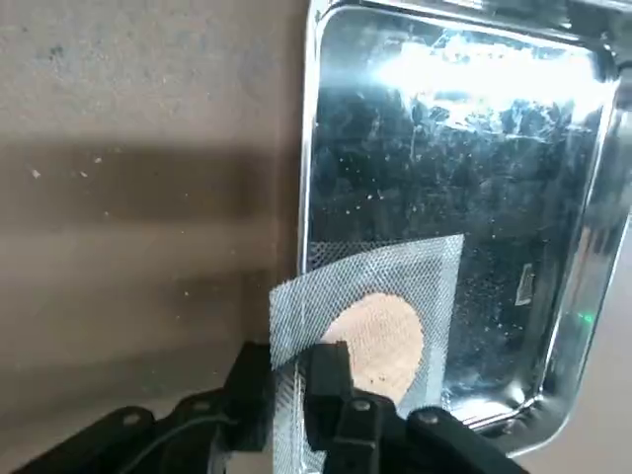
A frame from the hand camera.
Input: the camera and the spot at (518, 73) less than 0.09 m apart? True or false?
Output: false
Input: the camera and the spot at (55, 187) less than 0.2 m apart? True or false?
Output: true
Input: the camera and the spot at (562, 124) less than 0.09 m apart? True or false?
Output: false
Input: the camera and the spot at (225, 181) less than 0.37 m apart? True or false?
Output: true
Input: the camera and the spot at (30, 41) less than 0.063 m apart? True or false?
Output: false
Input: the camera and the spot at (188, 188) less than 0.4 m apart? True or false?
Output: true
